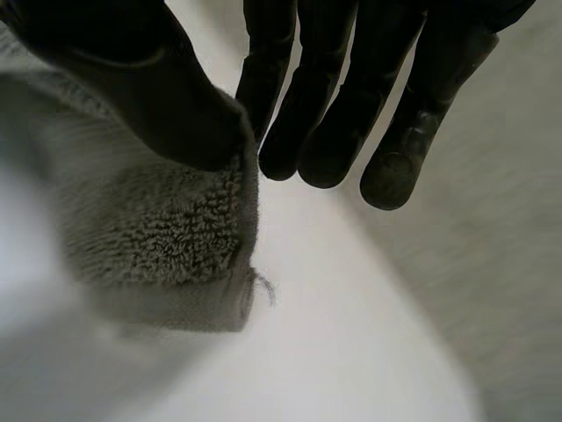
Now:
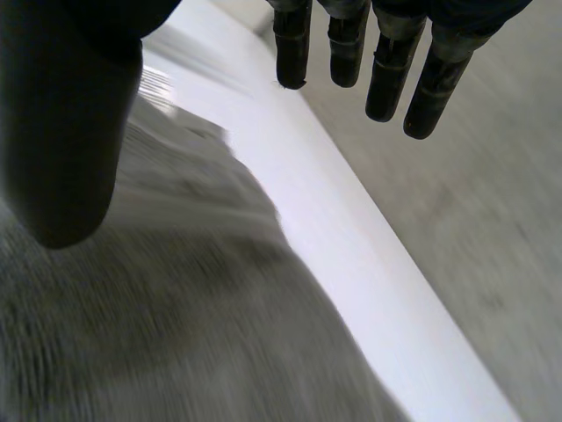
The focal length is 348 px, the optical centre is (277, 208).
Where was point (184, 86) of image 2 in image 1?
out of view
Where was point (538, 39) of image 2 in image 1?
out of view
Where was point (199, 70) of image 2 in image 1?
out of view
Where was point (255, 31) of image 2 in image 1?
out of view
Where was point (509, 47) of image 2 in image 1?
out of view
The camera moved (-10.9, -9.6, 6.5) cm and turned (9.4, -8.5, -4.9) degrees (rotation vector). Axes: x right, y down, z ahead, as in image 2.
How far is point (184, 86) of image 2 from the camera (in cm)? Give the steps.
Match in image 1: out of view, so can't triangulate
Depth by eye ≈ 39.6 cm
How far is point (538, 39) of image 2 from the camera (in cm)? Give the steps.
Match in image 1: out of view, so can't triangulate
Depth by eye ≈ 53.8 cm
